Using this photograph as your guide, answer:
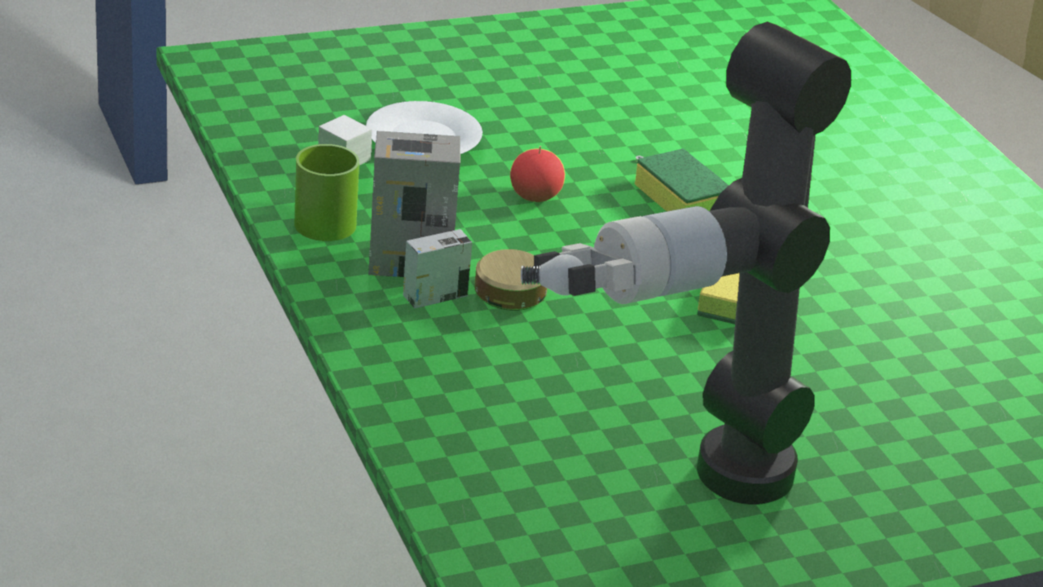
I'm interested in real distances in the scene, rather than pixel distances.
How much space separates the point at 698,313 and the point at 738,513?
1.180 feet

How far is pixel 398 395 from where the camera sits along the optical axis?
2261 millimetres

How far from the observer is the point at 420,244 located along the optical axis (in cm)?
237.7

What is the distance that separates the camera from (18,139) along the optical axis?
14.687 ft

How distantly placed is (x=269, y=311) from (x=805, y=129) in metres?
2.264

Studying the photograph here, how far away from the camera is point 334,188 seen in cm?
247.0

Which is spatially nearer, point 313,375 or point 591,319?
point 591,319

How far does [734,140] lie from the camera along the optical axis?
2.805 meters

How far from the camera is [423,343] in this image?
7.700 feet

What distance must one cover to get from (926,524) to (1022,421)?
0.775ft

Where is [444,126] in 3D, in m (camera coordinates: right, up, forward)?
(-0.102, 0.220, 2.761)

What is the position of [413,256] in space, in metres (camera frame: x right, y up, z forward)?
(-0.123, 0.042, 2.374)

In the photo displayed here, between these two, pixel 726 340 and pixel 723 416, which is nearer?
pixel 723 416

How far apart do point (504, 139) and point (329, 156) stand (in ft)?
1.027

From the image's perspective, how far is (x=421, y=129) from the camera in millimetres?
2751

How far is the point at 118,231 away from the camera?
4.205 m

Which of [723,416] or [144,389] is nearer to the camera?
[723,416]
